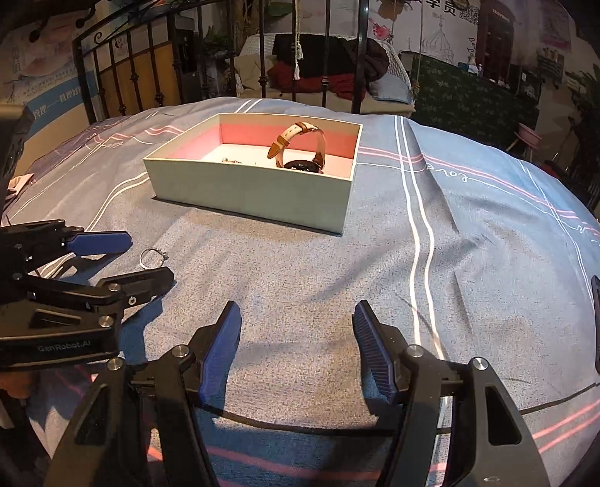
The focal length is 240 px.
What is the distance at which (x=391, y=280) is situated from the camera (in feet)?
0.465

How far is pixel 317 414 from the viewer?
0.276 ft

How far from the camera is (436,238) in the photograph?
0.527 feet

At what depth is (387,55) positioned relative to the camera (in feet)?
3.968

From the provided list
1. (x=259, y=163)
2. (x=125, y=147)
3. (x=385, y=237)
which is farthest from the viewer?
(x=125, y=147)

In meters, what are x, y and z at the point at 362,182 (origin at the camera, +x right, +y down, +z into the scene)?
(0.067, -0.065, 0.243)

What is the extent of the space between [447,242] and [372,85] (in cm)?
144.6

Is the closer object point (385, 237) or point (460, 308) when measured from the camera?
point (460, 308)

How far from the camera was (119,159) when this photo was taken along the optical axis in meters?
0.282

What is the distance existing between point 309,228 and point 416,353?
5.26 inches

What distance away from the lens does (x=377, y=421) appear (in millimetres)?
79

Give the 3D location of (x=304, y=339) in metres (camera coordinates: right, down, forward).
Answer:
(0.002, 0.050, 0.118)

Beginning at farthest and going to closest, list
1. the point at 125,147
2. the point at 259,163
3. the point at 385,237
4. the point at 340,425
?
the point at 125,147
the point at 259,163
the point at 385,237
the point at 340,425

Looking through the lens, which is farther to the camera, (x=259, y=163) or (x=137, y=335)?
(x=259, y=163)

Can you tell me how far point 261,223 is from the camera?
0.190 meters

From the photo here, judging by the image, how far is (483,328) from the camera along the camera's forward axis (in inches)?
4.48

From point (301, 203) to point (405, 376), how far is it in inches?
5.41

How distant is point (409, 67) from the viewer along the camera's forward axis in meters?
1.574

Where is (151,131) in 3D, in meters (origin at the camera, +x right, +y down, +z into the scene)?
(-0.280, -0.213, 0.351)

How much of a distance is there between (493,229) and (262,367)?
0.774 feet

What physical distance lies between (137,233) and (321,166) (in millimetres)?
198

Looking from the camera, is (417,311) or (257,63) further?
(257,63)

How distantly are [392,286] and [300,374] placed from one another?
78mm
